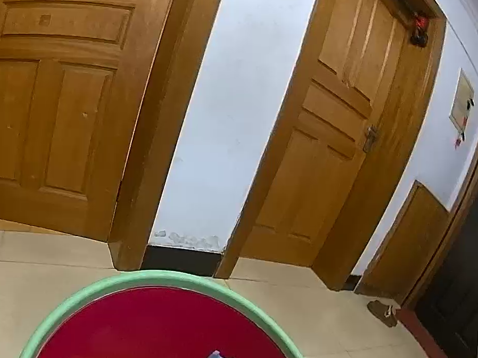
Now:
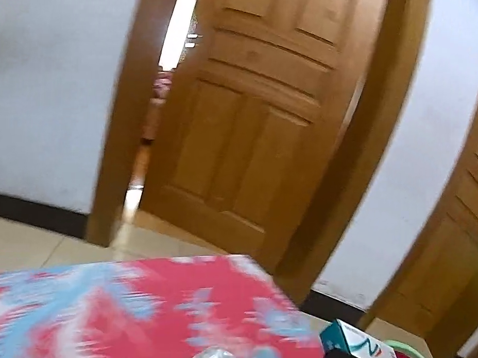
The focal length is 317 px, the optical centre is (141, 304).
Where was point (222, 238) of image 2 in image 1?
[45, 217]
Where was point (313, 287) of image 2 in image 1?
[150, 241]
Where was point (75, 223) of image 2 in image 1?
out of view
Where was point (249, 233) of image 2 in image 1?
[72, 204]
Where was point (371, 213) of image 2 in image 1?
[197, 145]
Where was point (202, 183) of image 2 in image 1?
[13, 167]
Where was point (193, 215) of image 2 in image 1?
[12, 202]
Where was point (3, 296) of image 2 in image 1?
out of view
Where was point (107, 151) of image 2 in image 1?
out of view
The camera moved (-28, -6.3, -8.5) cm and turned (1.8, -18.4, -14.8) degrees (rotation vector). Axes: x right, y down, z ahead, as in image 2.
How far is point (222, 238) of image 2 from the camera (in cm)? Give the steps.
Match in image 1: (45, 217)
Lens distortion: too large to triangulate
Depth by eye ≈ 153.0 cm
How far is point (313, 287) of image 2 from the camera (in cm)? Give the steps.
Match in image 1: (150, 241)
Lens distortion: too large to triangulate
Depth by eye ≈ 126.1 cm
